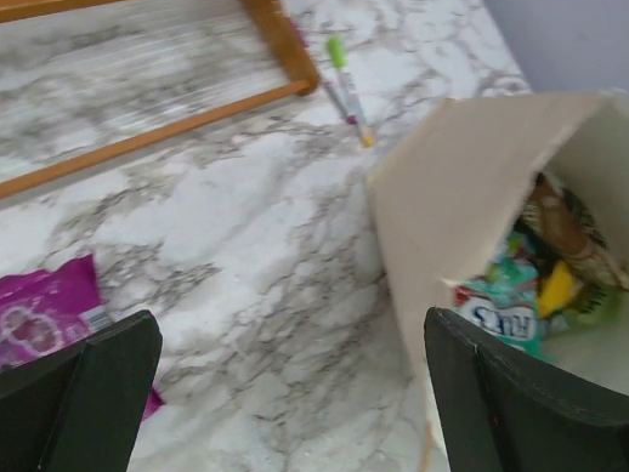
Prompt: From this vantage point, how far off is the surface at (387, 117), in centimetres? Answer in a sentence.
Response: From the viewpoint of this photo, the surface at (387, 117) is 57.8 cm away.

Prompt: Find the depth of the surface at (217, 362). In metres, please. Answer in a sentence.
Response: The z-distance from the camera to the surface at (217, 362) is 0.405 m.

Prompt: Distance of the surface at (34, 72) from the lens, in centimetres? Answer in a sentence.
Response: The depth of the surface at (34, 72) is 42.0 cm.

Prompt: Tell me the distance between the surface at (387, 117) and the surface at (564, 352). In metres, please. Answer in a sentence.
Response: The Euclidean distance from the surface at (387, 117) to the surface at (564, 352) measures 0.326 m.

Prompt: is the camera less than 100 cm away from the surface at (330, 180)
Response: yep

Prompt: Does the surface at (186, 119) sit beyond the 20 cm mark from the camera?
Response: yep

